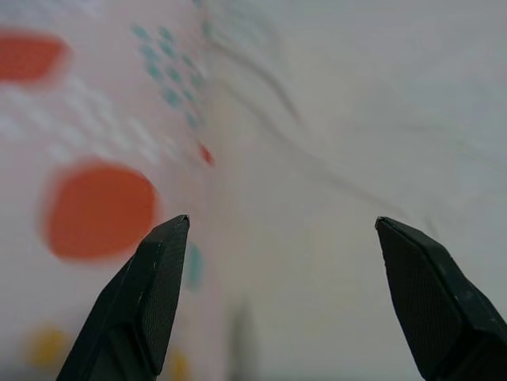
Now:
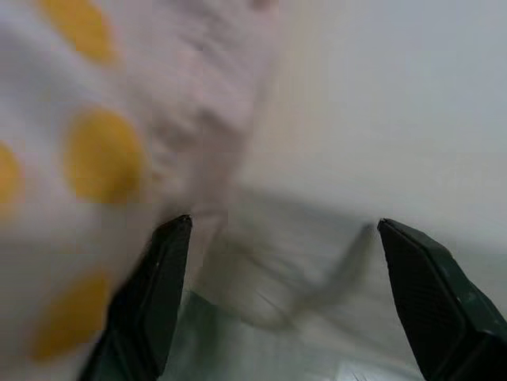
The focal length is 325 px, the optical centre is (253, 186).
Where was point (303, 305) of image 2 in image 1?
out of view
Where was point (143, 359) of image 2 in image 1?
on the gripper
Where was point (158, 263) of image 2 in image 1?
on the gripper
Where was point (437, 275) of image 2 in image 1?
on the gripper
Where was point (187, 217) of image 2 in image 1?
on the gripper
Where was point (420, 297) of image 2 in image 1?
on the gripper
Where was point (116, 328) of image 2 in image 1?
on the gripper
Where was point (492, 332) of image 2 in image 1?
on the gripper
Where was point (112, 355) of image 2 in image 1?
on the gripper
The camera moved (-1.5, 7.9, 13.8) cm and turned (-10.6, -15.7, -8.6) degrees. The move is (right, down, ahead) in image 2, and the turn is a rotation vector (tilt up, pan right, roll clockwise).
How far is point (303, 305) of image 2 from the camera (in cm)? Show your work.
Same point in image 1: out of view, so can't triangulate
Depth by eye ~ 17.9 cm
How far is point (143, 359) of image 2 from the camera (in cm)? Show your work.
Same point in image 1: it moves with the camera, so can't triangulate
Depth by eye ~ 6.9 cm
